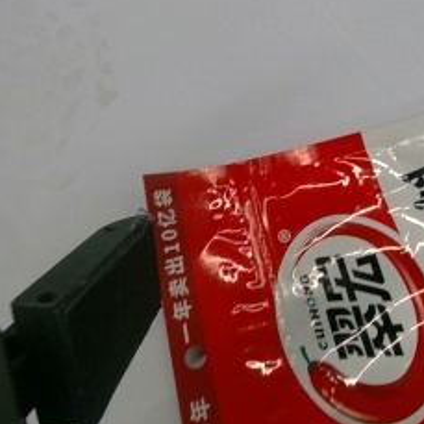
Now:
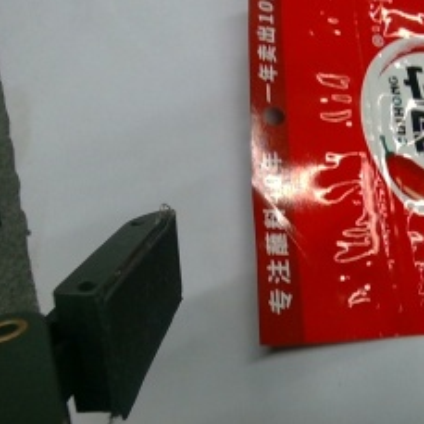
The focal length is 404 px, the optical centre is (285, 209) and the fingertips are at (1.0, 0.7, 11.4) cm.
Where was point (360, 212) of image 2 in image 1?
out of view
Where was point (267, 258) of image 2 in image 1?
out of view
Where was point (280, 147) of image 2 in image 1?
[206, 390]
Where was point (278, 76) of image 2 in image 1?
[193, 310]
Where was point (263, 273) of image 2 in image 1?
out of view
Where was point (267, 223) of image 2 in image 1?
out of view
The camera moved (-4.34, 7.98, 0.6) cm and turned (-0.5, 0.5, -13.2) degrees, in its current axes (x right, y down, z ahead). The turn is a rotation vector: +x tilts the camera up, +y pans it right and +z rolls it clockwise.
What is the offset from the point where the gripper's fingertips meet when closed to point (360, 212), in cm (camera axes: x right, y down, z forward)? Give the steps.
In image 1: out of view, so can't triangulate
Estimated depth ≈ 13.8 cm
Right of the camera = (x - centre x) × depth / focal length = (360 - 285) × 13.8 / 404 = 2.6 cm
Down from the camera = (y - centre y) × depth / focal length = (212 - 209) × 13.8 / 404 = 0.1 cm
Offset = (right, down, depth) - fingertips = (2.6, 0.1, 13.8) - (1.0, 0.7, 11.4) = (1.6, -0.6, 2.4) cm
Would the fingertips close on that exact spot? no
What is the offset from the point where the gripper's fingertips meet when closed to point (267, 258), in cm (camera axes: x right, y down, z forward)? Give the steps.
In image 1: out of view, so can't triangulate
Estimated depth ≈ 12.8 cm
Right of the camera = (x - centre x) × depth / focal length = (267 - 285) × 12.8 / 404 = -0.6 cm
Down from the camera = (y - centre y) × depth / focal length = (258 - 209) × 12.8 / 404 = 1.6 cm
Offset = (right, down, depth) - fingertips = (-0.6, 1.6, 12.8) - (1.0, 0.7, 11.4) = (-1.6, 0.9, 1.4) cm
Would the fingertips close on that exact spot? maybe
